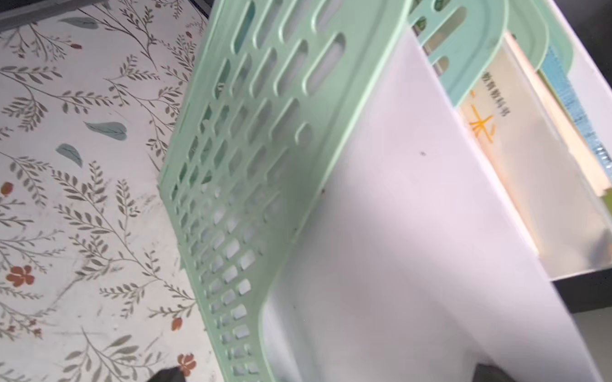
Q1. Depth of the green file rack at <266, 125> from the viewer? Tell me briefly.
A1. Estimated at 14.5cm.

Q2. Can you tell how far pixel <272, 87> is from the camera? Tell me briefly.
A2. Somewhere near 13.6cm.

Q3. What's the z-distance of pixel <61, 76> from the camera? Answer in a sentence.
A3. Pixel <61, 76> sits about 30.2cm away.

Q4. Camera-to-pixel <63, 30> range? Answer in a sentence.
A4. I'd say 32.3cm.

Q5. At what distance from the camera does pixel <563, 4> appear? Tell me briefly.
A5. About 30.9cm.

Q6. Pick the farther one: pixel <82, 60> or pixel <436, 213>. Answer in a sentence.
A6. Pixel <82, 60> is further away.

